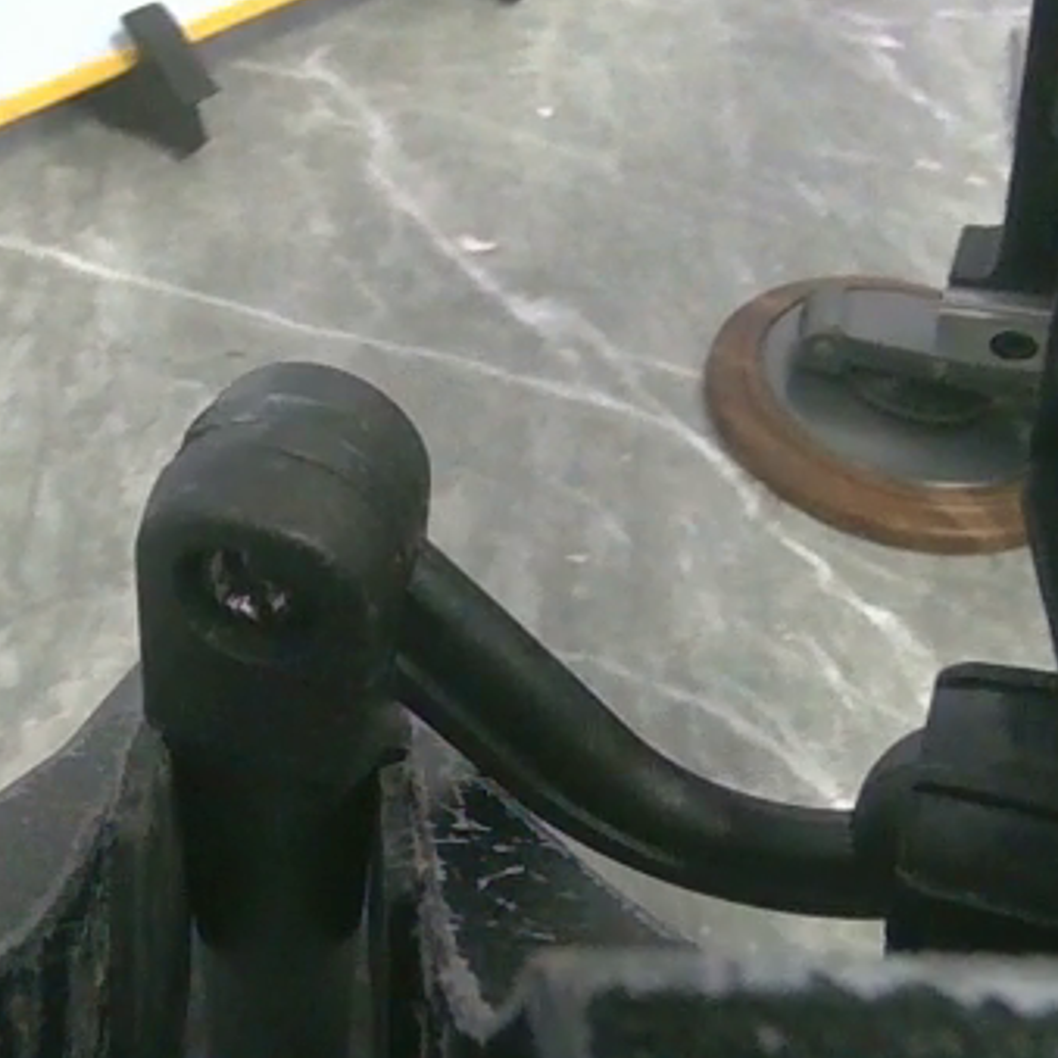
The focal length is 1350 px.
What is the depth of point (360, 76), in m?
0.429
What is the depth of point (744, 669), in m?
0.272
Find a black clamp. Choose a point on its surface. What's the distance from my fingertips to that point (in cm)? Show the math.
Where the fingertips would meet: at (297, 691), depth ≈ 14.9 cm
Black clamp: at (148, 101), depth ≈ 38.4 cm
Ahead = object depth - fingertip depth = 38.4 - 14.9 = 23.5 cm
Right of the fingertips ≈ -5.2 cm
Down from the fingertips ≈ -14.0 cm
Total distance = √(ahead² + right² + down²) = √(23.5² + (-5.2)² + (-14.0)²) = 27.8 cm
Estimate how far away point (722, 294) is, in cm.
35.7
